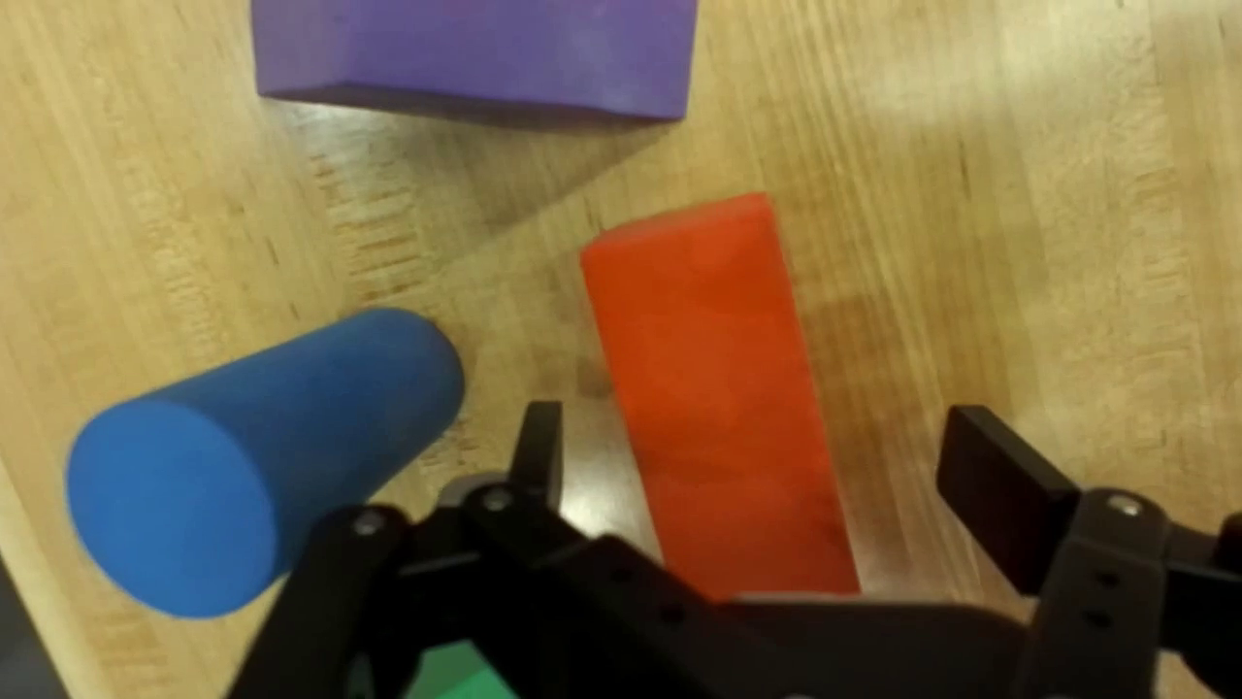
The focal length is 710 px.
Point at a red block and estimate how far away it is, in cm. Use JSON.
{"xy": [718, 387], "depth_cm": 13.2}
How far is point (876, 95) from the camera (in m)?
0.152
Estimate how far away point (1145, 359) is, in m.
0.156
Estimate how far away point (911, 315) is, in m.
0.162
